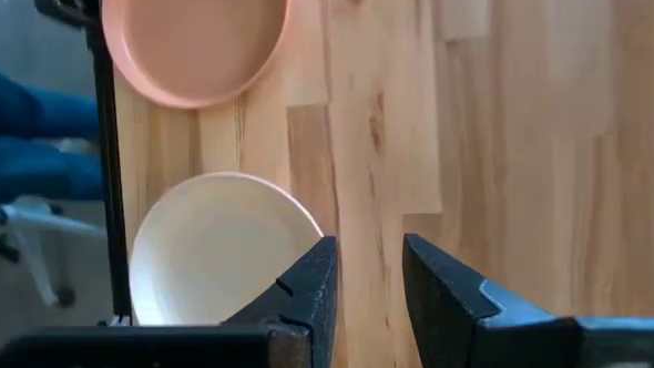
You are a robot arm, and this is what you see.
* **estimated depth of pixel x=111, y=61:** 0.37 m
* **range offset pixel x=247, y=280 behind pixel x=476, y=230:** 0.05 m
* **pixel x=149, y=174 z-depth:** 0.37 m
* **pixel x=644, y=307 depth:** 0.27 m
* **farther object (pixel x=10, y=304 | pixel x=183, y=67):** pixel x=10, y=304
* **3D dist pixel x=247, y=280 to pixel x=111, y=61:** 0.26 m
